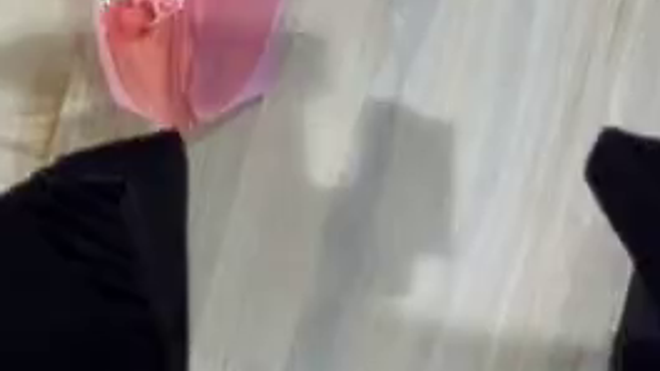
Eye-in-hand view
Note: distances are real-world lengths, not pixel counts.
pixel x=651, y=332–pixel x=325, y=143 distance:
7.0 in.
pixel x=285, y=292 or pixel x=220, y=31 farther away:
Pixel x=285, y=292.
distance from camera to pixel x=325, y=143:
17.5 in.
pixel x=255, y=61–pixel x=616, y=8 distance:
7.4 in.
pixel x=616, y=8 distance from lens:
18.4 in.
